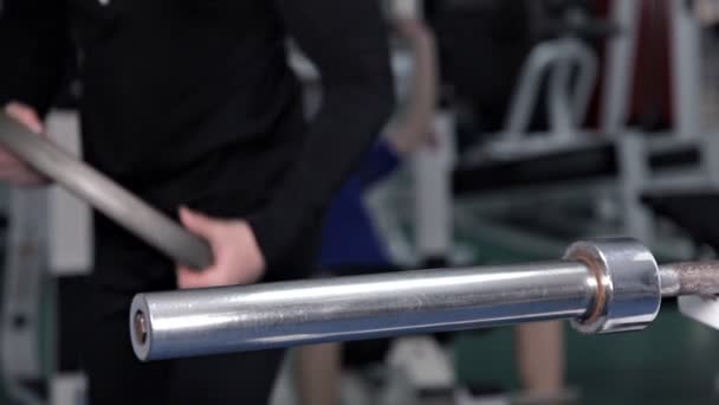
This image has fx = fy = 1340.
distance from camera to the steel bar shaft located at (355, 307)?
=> That's 106.2cm.
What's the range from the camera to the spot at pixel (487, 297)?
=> Close to 109.0cm.
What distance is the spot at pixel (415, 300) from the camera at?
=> The camera is 107.3cm from the spot at pixel (415, 300).
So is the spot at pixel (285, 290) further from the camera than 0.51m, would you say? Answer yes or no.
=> Yes.
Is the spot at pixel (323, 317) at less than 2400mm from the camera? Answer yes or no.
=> Yes.
